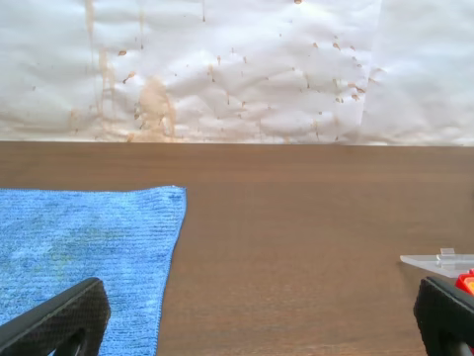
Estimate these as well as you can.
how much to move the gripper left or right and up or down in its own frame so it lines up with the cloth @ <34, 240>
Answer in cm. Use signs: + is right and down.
(-25.2, 14.0)
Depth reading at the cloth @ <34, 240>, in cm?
34.5
